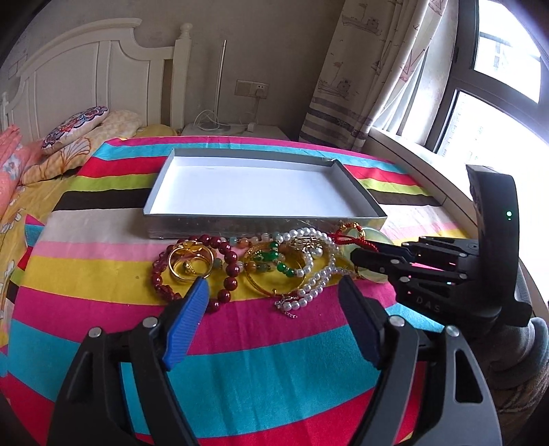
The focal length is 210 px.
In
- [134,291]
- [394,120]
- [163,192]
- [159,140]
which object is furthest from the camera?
[394,120]

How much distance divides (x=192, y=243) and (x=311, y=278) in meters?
0.113

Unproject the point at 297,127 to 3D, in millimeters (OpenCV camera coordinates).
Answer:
(139, -581, 1155)

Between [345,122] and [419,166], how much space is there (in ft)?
1.403

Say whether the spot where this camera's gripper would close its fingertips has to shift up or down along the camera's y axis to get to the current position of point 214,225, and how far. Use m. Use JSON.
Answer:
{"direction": "up", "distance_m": 0.035}

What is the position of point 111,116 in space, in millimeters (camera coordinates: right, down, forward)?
(-761, -514, 673)

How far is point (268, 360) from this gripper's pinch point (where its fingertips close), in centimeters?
6.5

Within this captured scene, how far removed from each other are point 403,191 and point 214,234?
427 mm

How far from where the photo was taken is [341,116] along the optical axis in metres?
0.804

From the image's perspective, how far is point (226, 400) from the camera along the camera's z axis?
0.105 metres

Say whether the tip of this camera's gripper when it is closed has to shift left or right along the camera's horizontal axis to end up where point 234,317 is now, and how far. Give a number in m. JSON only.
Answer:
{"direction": "left", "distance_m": 0.031}

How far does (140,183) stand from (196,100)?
892mm

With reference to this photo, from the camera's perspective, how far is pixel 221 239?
0.680ft

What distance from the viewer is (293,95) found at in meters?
1.017

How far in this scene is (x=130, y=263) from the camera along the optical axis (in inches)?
6.61

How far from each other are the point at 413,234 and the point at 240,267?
0.288 metres

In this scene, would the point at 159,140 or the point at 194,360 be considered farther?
the point at 159,140

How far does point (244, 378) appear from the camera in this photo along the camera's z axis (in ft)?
0.394

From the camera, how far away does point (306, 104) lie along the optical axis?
1.069 metres

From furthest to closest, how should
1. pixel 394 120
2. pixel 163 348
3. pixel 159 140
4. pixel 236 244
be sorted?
pixel 394 120
pixel 159 140
pixel 236 244
pixel 163 348

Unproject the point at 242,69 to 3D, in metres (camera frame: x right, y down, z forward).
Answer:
(-0.162, -0.798, 0.855)

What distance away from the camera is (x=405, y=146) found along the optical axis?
567 millimetres

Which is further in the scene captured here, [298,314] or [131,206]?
[131,206]

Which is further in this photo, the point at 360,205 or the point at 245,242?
the point at 360,205

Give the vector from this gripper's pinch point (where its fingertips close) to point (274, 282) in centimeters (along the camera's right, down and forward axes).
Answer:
(0.1, 1.7, 5.9)

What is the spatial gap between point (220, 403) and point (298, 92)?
1.266m

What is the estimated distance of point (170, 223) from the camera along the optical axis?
0.614 feet
